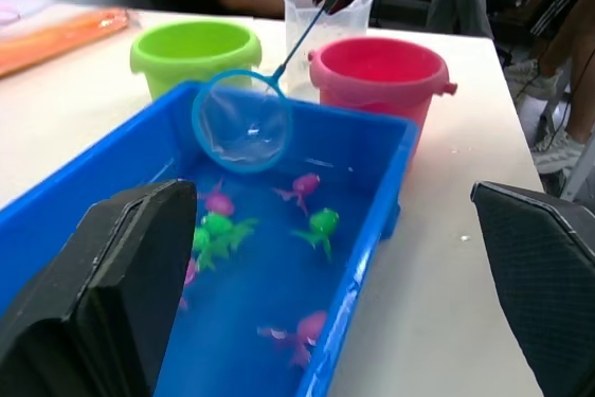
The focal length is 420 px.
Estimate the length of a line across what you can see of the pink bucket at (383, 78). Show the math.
Real size: about 10.3 cm
Edges: (310, 53), (432, 95)
Size in pixels = sqrt((432 - 310)^2 + (95 - 53)^2) = 129 px
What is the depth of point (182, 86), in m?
0.32
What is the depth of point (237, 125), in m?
0.33
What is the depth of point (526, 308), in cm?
7.7
